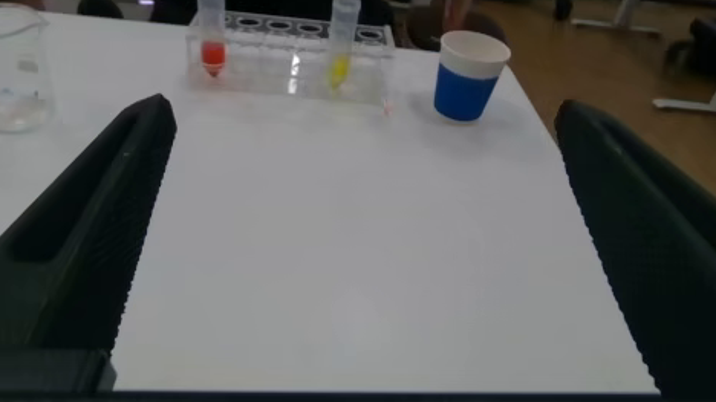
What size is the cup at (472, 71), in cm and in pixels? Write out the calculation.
Real size ≈ 10.6 cm
Edges: (467, 121), (477, 32)
Apparent size = √((477 − 467)² + (121 − 32)²) = 90 px
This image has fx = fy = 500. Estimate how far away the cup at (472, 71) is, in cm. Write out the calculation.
Distance from the camera = focal length × real size / apparent size = 500 × 10.6 / 90 = 58.9 cm
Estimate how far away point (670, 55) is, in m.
2.684
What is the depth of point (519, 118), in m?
0.611
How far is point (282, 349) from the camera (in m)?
0.339
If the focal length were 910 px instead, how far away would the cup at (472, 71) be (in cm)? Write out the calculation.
Distance from the camera = focal length × real size / apparent size = 910 × 10.6 / 90 = 107.2 cm
